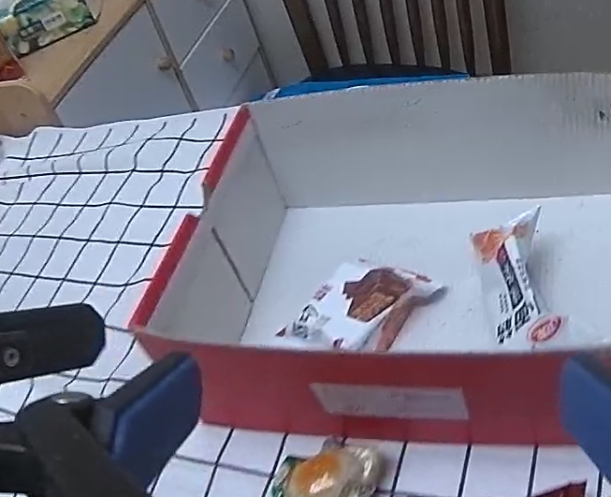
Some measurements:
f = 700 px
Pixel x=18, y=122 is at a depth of 82 centimetres.
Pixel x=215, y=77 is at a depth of 120 centimetres.
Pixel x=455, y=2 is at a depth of 114 centimetres.
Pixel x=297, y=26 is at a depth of 130 centimetres.
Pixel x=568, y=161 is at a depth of 46 centimetres.
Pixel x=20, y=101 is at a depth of 80 centimetres.
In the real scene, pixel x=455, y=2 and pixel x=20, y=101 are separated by 75 centimetres, point to point.
